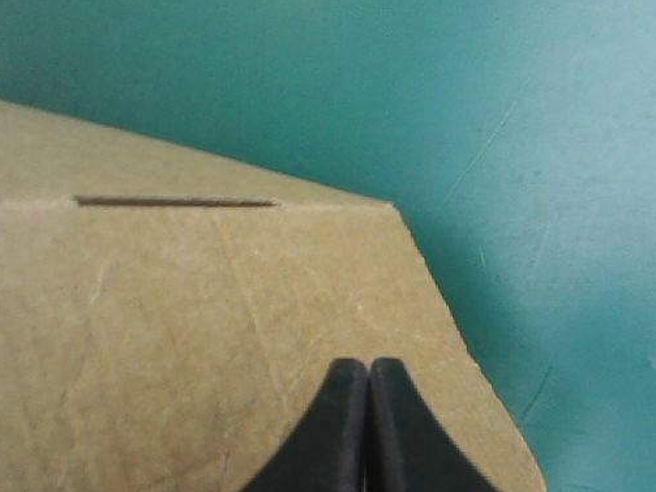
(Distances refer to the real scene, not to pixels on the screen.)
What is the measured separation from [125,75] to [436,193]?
0.19 metres

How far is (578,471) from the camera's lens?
25.6 centimetres

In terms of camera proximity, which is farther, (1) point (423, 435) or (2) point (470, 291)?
(2) point (470, 291)

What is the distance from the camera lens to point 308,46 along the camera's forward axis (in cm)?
31.8

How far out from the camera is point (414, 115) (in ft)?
0.96

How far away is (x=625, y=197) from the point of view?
252 millimetres

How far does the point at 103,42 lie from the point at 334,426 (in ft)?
1.12

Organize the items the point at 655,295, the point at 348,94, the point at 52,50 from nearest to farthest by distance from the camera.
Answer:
1. the point at 655,295
2. the point at 348,94
3. the point at 52,50

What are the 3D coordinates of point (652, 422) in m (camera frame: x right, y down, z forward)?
(0.125, 0.068, 0.244)

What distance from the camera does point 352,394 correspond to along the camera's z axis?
0.10m

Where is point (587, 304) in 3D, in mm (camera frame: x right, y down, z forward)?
(105, 24, 256)

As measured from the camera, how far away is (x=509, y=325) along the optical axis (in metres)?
0.27

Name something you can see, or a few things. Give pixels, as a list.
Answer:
- thin dark slit [172, 202]

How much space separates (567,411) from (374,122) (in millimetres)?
152

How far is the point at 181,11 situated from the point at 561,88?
0.674 feet

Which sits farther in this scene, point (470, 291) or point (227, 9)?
point (227, 9)

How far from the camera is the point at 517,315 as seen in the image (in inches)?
10.56

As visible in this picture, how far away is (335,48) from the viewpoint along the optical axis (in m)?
0.31
